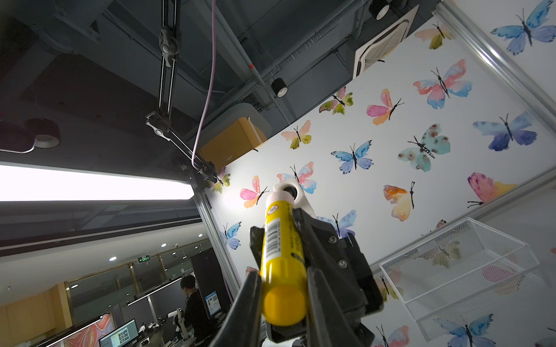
Q: how much further does the gripper need to advance to be level with the barcode label
I need it in cm. Reply in plain English.
A: 2.0 centimetres ahead.
Q: Give me the depth of the yellow cylindrical glue stick. I need it in cm. Reply in plain English.
A: Around 9.4 centimetres.
